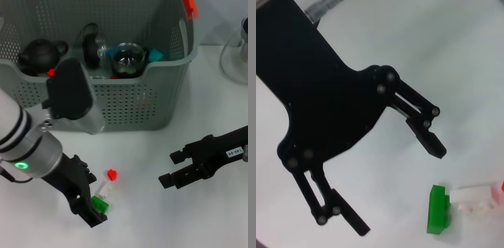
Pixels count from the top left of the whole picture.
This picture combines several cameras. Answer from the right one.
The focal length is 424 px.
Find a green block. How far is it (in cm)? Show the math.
Pixel: (438, 209)
Edges: (437, 234), (440, 185)
Apparent size = sqrt((440 - 437)^2 + (234 - 185)^2) = 49 px
Actual size ≈ 3.4 cm
Distance from the camera = focal length * actual size / apparent size = 424 * 3.4 / 49 = 29.4 cm
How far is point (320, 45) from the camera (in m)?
0.233
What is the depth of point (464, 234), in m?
0.302
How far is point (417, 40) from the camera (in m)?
0.459
